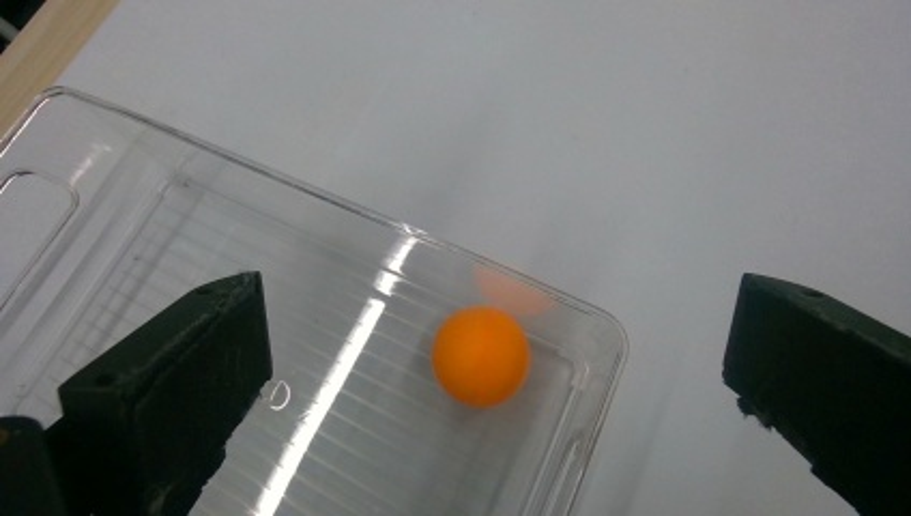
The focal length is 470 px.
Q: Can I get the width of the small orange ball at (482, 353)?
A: About 3.9 centimeters.
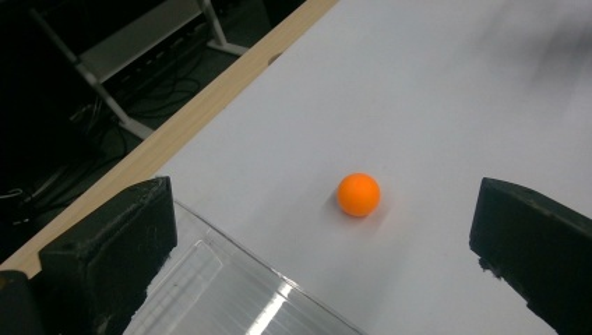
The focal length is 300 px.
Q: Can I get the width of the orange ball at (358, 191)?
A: About 3.9 centimeters.
